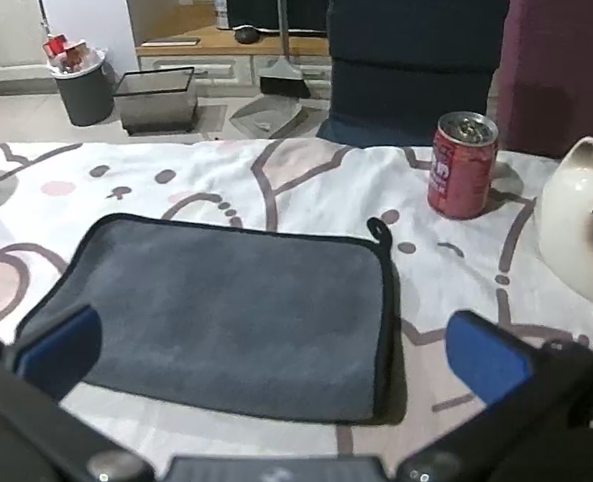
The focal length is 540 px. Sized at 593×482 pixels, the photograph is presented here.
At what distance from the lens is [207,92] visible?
2.187 metres

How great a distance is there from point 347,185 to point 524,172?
206 millimetres

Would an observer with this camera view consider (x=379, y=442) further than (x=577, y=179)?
No

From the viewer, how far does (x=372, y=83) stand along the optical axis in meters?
1.154

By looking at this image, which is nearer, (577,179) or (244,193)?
(577,179)

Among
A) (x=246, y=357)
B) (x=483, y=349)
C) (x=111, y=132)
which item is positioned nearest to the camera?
(x=483, y=349)

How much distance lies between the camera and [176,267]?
47.4 centimetres

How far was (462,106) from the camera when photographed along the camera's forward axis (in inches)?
45.15

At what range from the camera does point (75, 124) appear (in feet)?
6.975

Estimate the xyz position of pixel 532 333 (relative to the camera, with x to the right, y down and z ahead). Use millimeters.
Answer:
(197, 80, 414)

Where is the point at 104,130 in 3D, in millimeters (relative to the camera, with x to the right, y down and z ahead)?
(-799, -450, 2091)

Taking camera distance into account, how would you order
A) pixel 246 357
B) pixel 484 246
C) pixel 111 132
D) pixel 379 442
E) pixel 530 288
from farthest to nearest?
pixel 111 132 > pixel 484 246 > pixel 530 288 > pixel 246 357 > pixel 379 442

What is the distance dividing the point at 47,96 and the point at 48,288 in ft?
7.336

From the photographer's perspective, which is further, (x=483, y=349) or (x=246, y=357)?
(x=246, y=357)

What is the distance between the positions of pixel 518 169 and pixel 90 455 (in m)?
0.589

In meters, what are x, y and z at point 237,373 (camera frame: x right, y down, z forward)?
(-0.042, 0.096, 0.380)

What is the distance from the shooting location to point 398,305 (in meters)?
0.446

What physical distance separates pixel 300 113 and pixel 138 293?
1645 mm

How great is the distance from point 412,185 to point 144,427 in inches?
14.24

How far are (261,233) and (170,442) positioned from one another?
0.722 feet

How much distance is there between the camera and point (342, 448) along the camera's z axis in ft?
1.161

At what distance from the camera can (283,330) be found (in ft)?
1.369

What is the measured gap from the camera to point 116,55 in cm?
211.9
